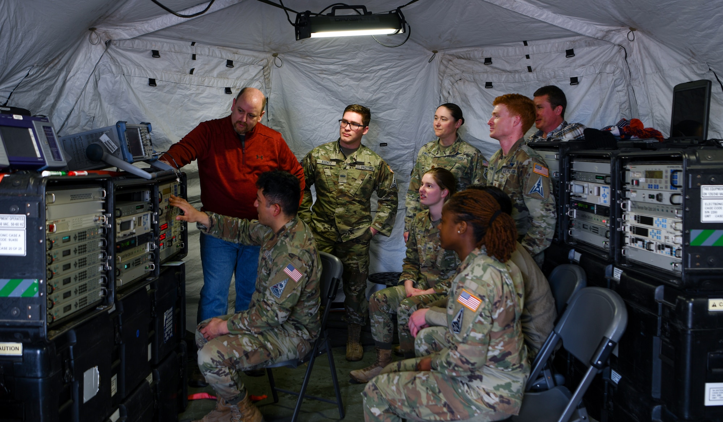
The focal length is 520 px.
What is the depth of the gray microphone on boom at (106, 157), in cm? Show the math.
Edge pixels: (88, 145), (149, 179)
Real size ≈ 33.2 cm
Size in pixels = √((149 − 88)² + (179 − 145)²) = 70 px
Distance = focal length × real size / size in pixels = 520 × 33.2 / 70 = 246.6 cm
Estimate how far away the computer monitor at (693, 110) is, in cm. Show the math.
Edge pixels: (706, 79), (701, 141)
Real size ≈ 33.9 cm
Size in pixels = √((706 − 701)² + (141 − 79)²) = 62 px
Distance = focal length × real size / size in pixels = 520 × 33.9 / 62 = 284.3 cm
